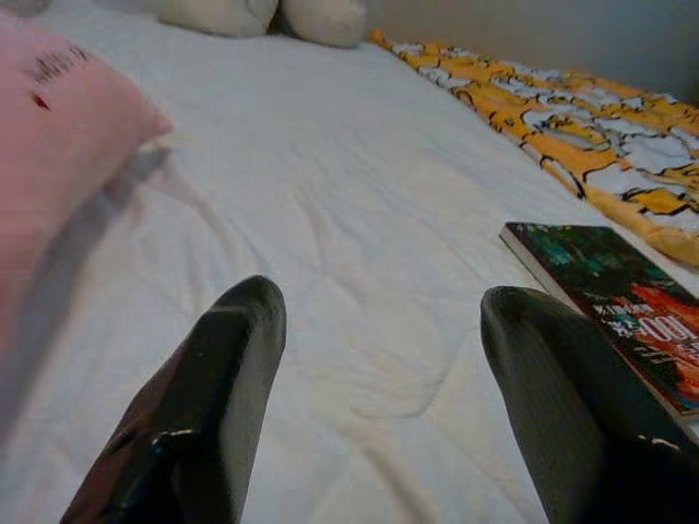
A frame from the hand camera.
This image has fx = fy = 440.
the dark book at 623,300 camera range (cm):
37
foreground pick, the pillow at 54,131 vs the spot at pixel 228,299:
spot at pixel 228,299
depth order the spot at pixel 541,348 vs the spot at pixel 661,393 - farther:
spot at pixel 661,393
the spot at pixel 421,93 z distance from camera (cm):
87
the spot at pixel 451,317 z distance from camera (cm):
33
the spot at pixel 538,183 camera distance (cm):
58
